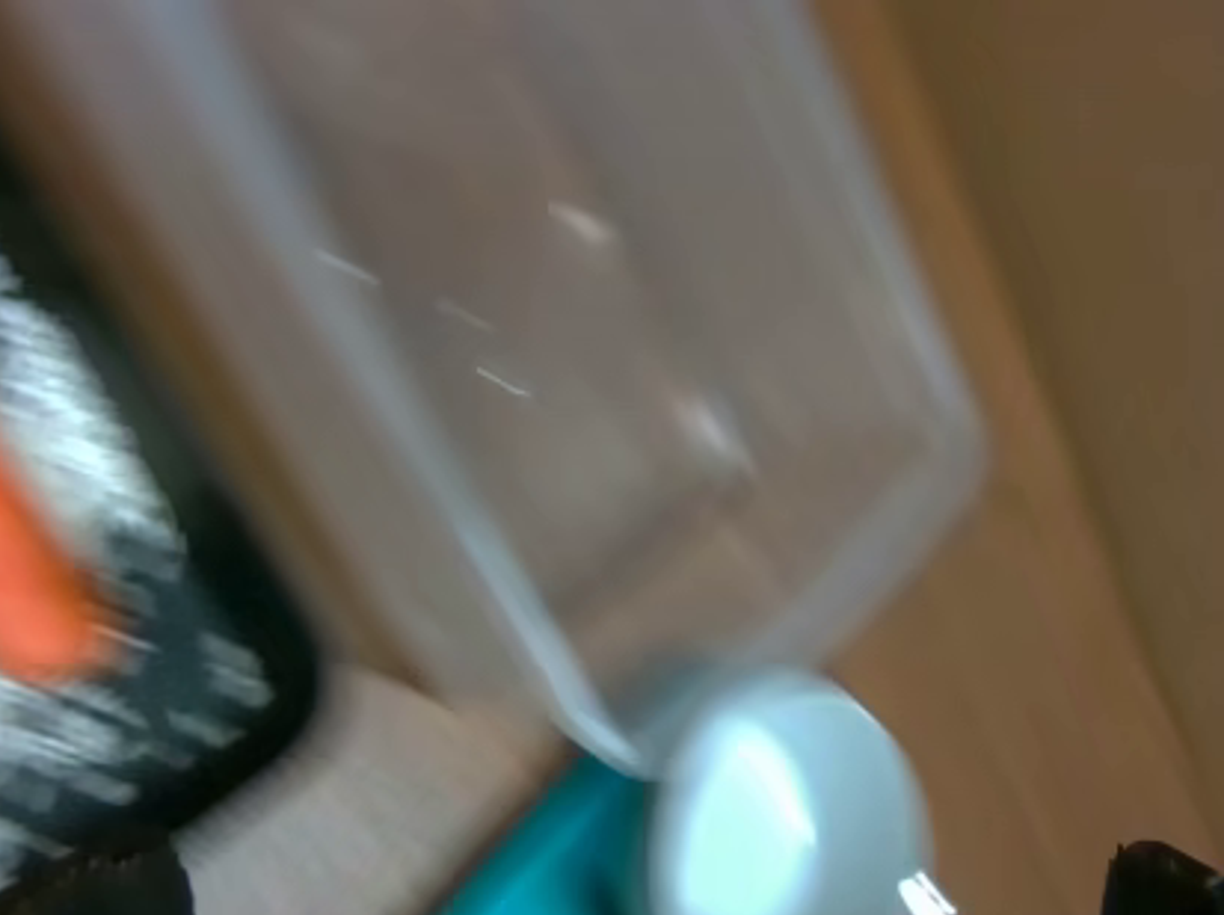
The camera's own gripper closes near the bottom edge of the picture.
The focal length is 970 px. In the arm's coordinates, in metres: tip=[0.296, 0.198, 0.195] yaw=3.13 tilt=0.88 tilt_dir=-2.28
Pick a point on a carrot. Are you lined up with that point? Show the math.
Carrot: at (7, 581)
Spot straight below the gripper: (170, 764)
Error right in the image ≈ -0.043 m
Error up in the image ≈ 0.042 m
Image right, in the arm's axes = (cos(yaw), sin(yaw)) = (cos(3.13), sin(3.13)) = (-1.000, 0.012)
Image up, in the arm's axes = (-sin(yaw), cos(yaw)) = (-0.012, -1.000)
Move = error right · image right + error up · image up = -0.043 · (-1.000, 0.012) + 0.042 · (-0.012, -1.000) = (0.042, -0.043) m
Goal = tip + move = (0.296, 0.198) + (0.042, -0.043) = (0.338, 0.155) m
Distance to move = √(0.042² + (-0.043)²) = 0.060 m
Lined up (within 0.02 m)? 0.060 ≥ 0.02, so no
